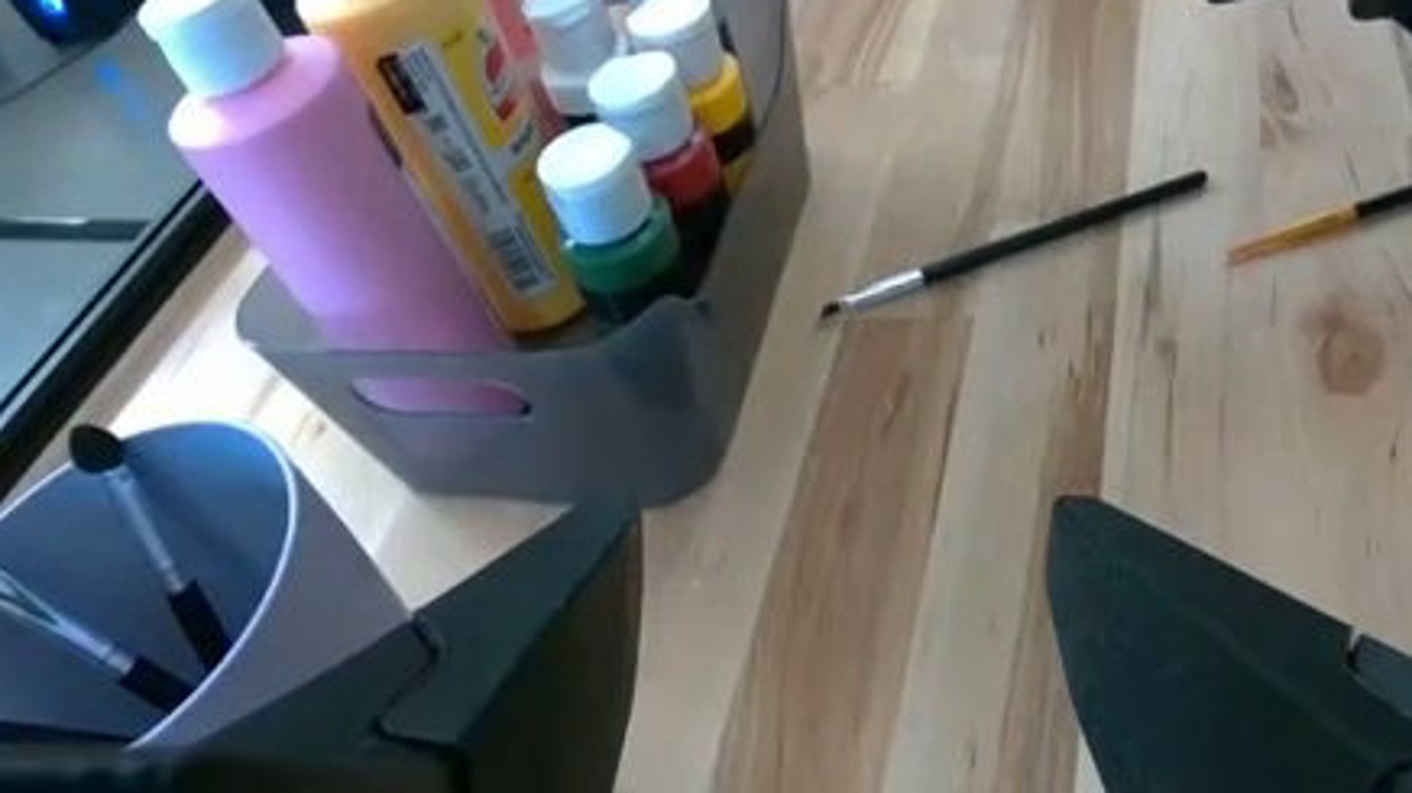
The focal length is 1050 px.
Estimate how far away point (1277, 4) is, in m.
0.420
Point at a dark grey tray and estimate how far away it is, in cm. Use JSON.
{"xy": [623, 432], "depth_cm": 29.8}
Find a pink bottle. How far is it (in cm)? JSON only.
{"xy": [270, 127], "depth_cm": 26.3}
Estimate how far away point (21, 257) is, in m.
2.377
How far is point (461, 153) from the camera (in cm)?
33.1
